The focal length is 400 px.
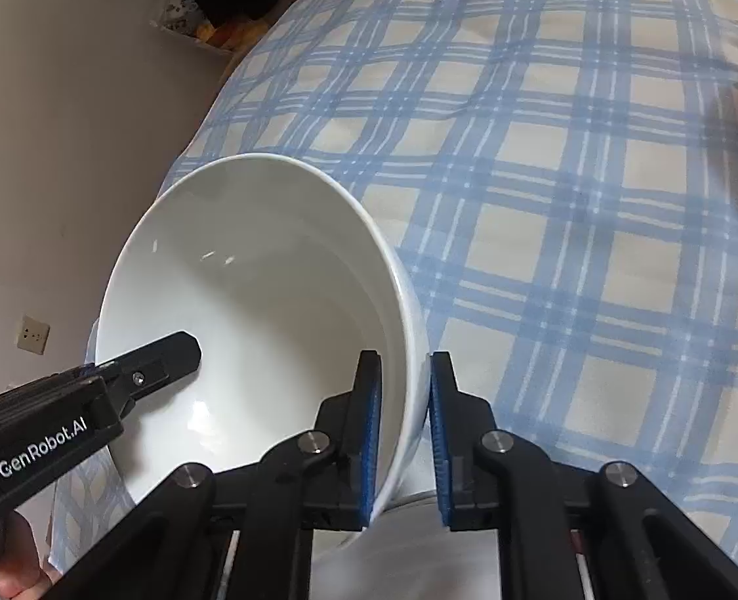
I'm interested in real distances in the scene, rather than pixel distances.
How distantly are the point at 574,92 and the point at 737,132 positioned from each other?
0.286 ft

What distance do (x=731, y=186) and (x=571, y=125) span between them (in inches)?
3.21

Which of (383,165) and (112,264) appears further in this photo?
(112,264)

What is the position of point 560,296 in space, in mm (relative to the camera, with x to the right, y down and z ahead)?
(73, 0, 144)

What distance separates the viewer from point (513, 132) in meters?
0.17

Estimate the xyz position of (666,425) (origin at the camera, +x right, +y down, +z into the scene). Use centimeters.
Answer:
(10.4, 4.8, 11.1)

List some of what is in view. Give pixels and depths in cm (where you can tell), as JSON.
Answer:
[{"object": "wall", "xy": [10, 86]}, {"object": "white bowl", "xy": [259, 298], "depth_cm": 17.0}, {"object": "white cherry-print plate", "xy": [418, 585], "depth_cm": 13.4}]

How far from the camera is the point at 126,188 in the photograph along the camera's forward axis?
911 mm

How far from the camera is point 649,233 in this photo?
12.9 cm

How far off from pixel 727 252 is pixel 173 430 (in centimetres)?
23.7

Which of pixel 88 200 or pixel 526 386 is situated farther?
pixel 88 200

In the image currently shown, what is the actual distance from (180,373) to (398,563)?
117 mm

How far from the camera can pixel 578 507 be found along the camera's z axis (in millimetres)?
62

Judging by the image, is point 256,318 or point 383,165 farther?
point 383,165

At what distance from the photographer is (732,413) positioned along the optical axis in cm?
9.7

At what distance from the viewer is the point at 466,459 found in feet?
0.25

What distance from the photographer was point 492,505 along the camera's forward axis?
65mm

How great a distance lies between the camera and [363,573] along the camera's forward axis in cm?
13.8
